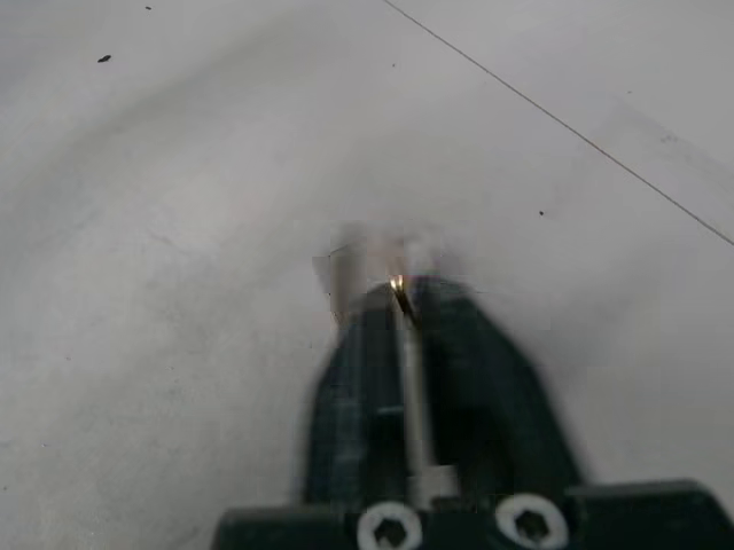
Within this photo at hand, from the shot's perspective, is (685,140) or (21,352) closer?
(21,352)

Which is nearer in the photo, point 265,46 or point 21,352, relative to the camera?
point 21,352

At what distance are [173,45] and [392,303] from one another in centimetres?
13.9

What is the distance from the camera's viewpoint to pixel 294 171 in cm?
14.4

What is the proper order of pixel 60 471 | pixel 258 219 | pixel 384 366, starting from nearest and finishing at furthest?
pixel 384 366 → pixel 60 471 → pixel 258 219

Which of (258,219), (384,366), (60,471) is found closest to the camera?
(384,366)

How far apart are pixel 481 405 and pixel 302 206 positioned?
0.092 metres

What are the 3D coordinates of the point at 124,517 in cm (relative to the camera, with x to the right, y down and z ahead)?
(-5.6, 5.8, 10.6)

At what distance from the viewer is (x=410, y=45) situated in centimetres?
16.9

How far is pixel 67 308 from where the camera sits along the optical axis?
125 millimetres

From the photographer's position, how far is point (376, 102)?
0.157 meters

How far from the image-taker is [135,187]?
0.461 feet

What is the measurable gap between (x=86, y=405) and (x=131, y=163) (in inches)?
2.96

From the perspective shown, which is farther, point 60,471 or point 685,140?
point 685,140

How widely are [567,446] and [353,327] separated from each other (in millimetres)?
38

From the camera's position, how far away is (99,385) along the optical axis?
0.117m

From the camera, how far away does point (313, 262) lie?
13.2 centimetres

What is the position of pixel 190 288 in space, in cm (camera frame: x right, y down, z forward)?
(-4.9, 0.4, 12.8)

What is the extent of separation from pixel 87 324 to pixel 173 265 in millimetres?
28

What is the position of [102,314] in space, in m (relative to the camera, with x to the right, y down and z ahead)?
(-0.072, 0.011, 0.125)

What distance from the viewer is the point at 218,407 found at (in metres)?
0.116

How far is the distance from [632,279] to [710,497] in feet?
0.311

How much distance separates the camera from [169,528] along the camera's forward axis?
4.15 inches
